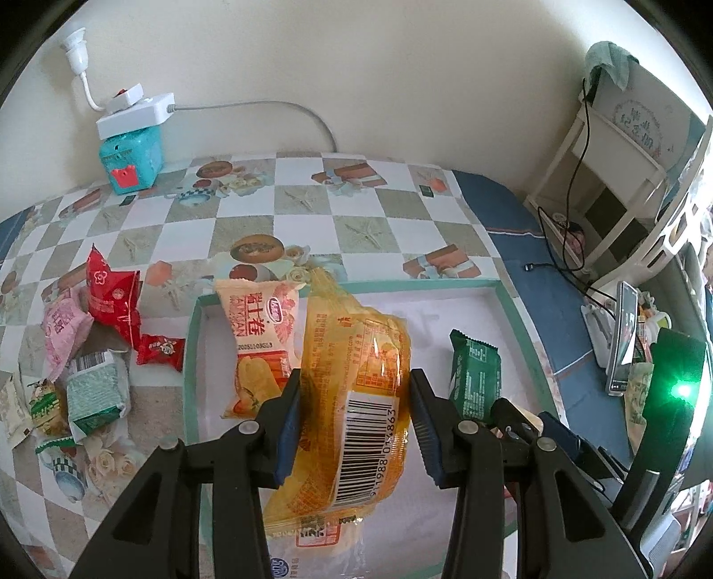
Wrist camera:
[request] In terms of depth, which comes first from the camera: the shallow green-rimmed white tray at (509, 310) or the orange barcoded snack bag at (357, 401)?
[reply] orange barcoded snack bag
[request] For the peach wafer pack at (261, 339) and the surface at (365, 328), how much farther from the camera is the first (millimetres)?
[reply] 57
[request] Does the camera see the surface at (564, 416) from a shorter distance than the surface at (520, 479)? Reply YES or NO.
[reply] NO.
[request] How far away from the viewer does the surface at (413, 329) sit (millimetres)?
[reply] 243
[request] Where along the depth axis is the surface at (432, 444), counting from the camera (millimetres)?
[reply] 75
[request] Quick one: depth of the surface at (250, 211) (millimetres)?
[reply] 283
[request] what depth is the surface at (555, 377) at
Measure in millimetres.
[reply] 252
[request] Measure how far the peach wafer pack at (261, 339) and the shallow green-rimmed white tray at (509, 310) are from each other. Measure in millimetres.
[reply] 240
